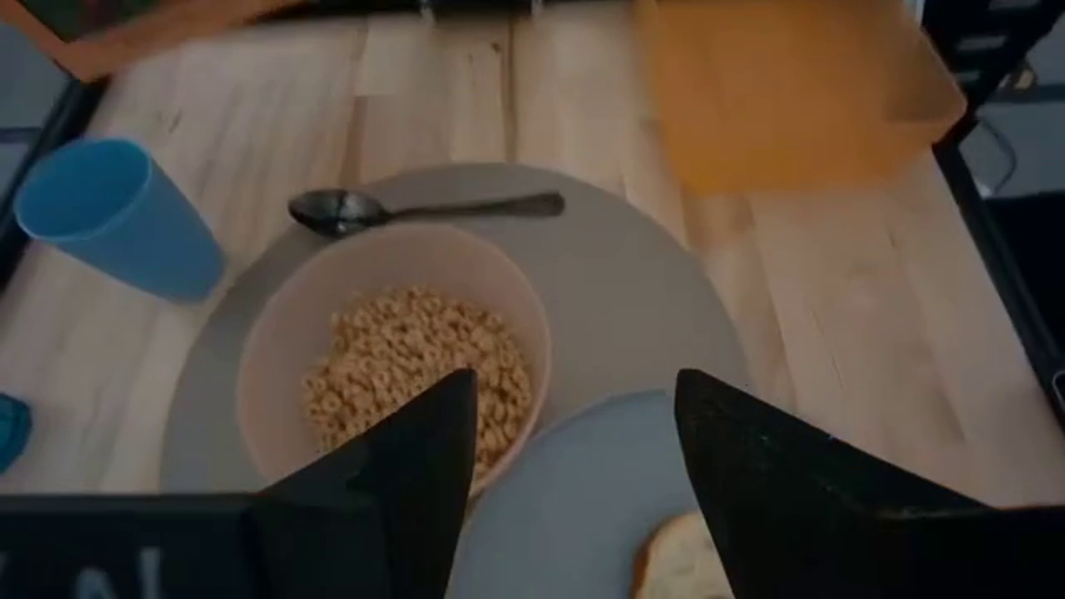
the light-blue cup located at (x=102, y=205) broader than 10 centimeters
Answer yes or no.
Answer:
no
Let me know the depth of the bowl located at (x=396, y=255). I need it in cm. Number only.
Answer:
34.3
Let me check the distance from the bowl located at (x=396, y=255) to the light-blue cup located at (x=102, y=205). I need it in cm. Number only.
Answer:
20.3
